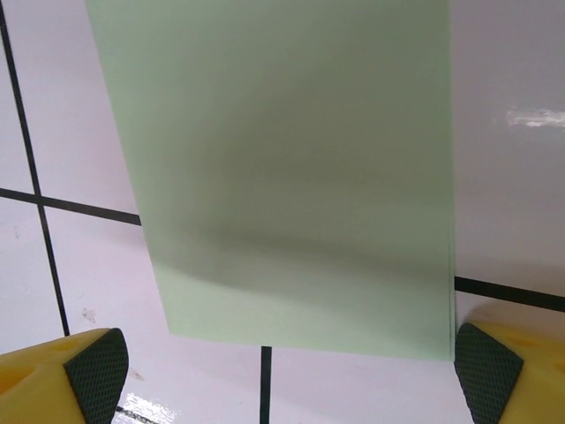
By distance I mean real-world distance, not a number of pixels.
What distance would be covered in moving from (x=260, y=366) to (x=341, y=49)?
0.104m

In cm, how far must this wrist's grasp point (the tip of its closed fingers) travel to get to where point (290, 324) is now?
2.0

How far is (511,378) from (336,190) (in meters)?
0.057

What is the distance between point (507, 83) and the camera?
0.073m

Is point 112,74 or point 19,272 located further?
point 19,272

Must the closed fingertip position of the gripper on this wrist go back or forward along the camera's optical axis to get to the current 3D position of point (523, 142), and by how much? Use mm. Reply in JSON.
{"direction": "back", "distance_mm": 17}

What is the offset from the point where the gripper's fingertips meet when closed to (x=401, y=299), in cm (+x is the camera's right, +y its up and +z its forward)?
(3.1, 1.1, 0.4)

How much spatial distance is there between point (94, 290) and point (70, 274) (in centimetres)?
1.3

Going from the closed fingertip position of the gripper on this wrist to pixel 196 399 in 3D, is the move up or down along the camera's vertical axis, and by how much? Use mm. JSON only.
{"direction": "down", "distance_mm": 41}

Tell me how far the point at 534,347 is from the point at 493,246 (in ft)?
0.076

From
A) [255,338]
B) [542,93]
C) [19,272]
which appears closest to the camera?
[542,93]

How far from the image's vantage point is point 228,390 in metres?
0.134

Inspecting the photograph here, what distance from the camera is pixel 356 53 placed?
82 millimetres

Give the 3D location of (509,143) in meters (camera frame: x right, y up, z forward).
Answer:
(0.050, 0.016, 0.076)

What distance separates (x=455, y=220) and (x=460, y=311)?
26mm

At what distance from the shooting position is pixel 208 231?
0.113m

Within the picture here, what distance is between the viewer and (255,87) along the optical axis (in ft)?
0.305

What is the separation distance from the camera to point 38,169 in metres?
0.133

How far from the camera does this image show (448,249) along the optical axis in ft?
0.290

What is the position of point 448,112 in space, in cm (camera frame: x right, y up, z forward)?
(3.8, 2.3, 7.9)

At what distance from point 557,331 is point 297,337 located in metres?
0.070

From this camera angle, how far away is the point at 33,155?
132 mm

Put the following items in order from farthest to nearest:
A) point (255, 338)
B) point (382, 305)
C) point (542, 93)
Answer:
point (255, 338), point (382, 305), point (542, 93)

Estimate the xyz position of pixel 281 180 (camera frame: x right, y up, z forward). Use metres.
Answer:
(0.000, 0.010, 0.099)

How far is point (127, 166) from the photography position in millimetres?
117

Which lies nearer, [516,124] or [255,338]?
[516,124]

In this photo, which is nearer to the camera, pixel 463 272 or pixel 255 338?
pixel 463 272
